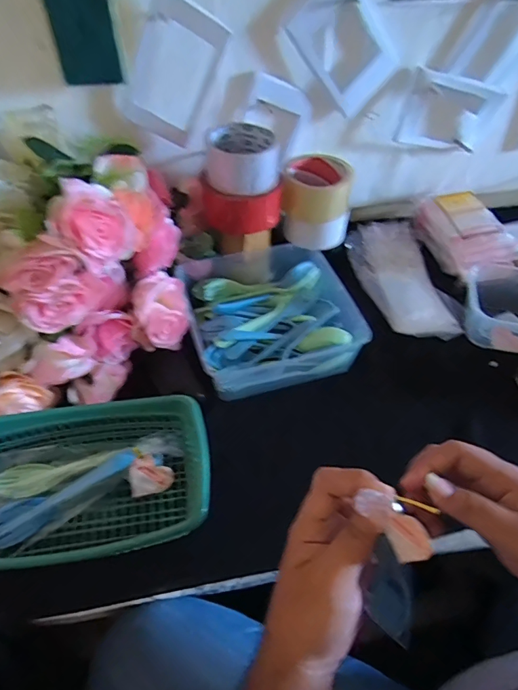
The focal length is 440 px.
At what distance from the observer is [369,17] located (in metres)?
0.565

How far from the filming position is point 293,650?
10.49 inches

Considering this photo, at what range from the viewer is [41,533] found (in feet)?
1.418

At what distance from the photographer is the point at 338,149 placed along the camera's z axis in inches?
26.55

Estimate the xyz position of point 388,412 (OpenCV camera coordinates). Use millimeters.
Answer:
(170, 89, 568)

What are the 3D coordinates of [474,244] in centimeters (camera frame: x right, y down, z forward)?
(32.0, -14.6, 66.4)

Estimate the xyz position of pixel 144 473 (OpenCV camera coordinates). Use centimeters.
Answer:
(-11.6, 13.2, 44.2)

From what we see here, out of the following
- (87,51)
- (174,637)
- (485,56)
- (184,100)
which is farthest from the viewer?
(485,56)

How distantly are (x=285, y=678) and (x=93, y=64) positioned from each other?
0.612 m

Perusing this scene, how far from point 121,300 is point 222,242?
0.170 meters

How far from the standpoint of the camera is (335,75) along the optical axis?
23.42 inches

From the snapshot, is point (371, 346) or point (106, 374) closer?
point (106, 374)

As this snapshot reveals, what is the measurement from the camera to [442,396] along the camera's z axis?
565mm

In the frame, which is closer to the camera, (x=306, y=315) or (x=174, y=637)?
(x=174, y=637)

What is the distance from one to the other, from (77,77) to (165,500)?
47.7 centimetres

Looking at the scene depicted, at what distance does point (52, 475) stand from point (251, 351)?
0.265 metres

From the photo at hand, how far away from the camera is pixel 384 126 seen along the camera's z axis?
655 mm

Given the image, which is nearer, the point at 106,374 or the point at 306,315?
the point at 106,374

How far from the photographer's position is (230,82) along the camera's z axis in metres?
0.584

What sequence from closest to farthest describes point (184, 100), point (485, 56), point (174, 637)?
1. point (174, 637)
2. point (184, 100)
3. point (485, 56)

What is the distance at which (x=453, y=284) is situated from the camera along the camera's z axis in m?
0.671

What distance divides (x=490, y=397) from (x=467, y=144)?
419 millimetres

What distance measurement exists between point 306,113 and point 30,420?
0.521 metres
